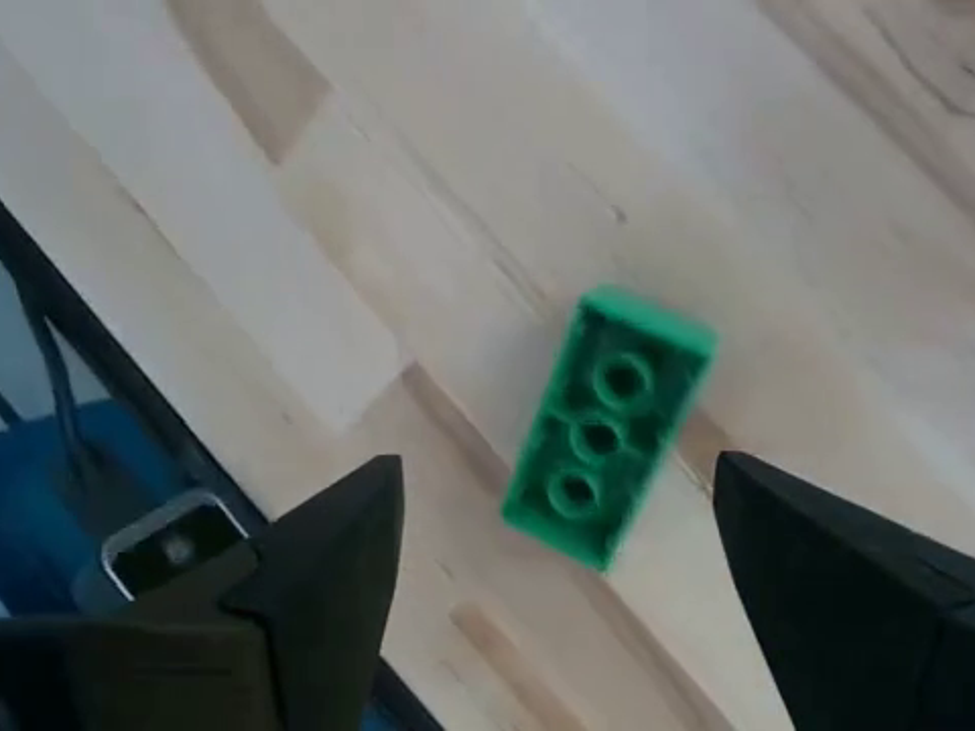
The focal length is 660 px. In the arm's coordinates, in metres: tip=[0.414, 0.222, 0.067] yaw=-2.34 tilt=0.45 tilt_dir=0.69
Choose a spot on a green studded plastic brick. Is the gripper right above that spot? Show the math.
Green studded plastic brick: pixel (634, 362)
Spot straight below the gripper: (638, 396)
Offset right in the image ≈ -0.002 m
Offset up in the image ≈ 0.008 m
Image right, in the arm's axes = (cos(yaw), sin(yaw)) = (cos(-2.34), sin(-2.34)) = (-0.696, -0.718)
Image up, in the arm's axes = (-sin(yaw), cos(yaw)) = (0.718, -0.696)
Move = offset right × image right + offset up × image up = -0.002 × (-0.696, -0.718) + 0.008 × (0.718, -0.696) = (0.007, -0.004) m
New position = tip + move = (0.414, 0.222) + (0.007, -0.004) = (0.421, 0.218) m
Length of the move = √(0.007² + (-0.004)²) = 0.008 m
Lined up (within 0.02 m)? 0.008 < 0.02, so yes
